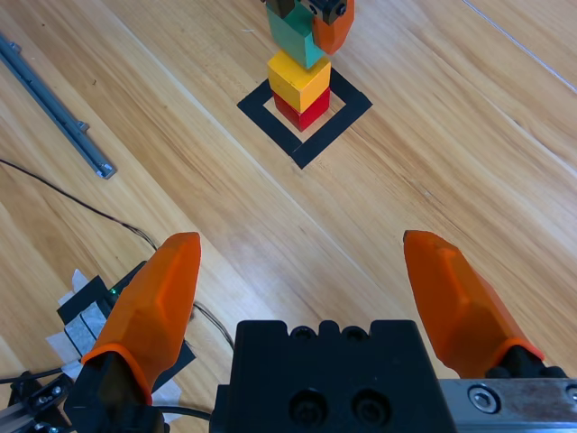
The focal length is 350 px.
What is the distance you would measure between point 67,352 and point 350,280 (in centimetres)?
29.3

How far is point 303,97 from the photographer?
0.31 metres

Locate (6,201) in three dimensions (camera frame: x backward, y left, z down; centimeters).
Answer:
(-38.2, 30.8, -2.5)

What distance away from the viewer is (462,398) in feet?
0.24

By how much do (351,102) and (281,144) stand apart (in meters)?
0.09

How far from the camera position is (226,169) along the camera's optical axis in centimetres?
37.1

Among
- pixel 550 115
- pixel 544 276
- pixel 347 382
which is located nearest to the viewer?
pixel 347 382

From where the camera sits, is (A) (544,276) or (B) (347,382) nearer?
(B) (347,382)

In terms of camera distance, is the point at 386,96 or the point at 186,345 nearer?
the point at 186,345

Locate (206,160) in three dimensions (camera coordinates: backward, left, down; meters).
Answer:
(-0.374, 0.087, -0.068)

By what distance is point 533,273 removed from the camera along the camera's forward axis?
33.4cm

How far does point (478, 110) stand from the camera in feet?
1.18

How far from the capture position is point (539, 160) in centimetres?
34.8

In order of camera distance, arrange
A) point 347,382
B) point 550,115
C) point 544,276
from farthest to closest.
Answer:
point 550,115 > point 544,276 > point 347,382

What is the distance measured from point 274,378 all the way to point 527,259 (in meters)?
0.35

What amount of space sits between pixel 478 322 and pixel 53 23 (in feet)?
1.73

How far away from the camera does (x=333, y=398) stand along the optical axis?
0.07 metres

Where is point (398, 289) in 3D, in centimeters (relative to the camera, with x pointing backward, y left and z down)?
(-34.1, -10.6, 6.3)

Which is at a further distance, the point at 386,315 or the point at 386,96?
the point at 386,96

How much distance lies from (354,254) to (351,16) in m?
0.21

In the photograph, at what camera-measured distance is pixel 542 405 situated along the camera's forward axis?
0.236 feet

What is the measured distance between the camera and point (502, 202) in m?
0.34

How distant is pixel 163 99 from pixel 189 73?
4.1 cm
